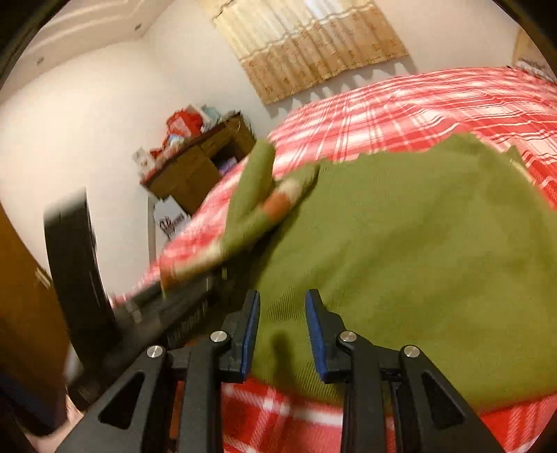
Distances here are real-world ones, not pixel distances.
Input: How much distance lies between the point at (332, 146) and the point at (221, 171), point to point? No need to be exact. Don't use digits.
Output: one hundred fifty-nine centimetres
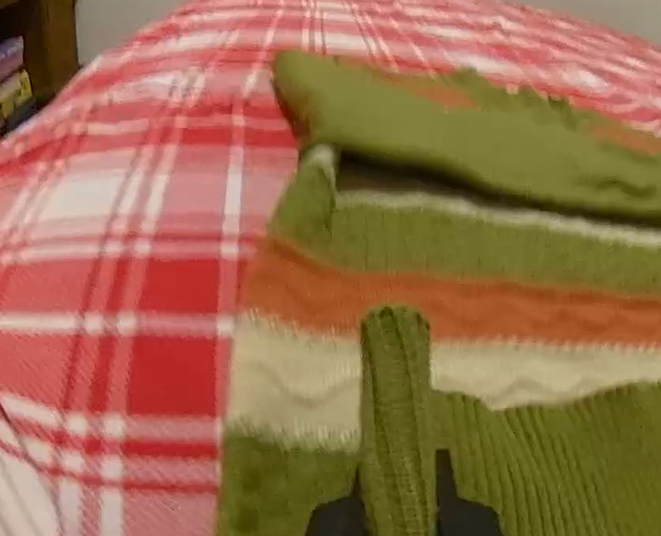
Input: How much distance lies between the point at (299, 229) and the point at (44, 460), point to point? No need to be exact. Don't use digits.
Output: twelve centimetres
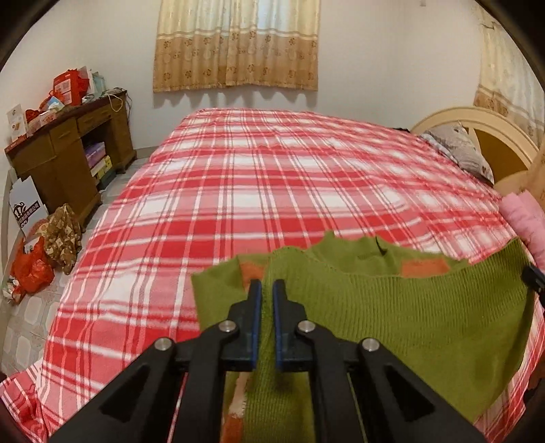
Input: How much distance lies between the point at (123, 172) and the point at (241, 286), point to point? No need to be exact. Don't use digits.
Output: one hundred ninety-three centimetres
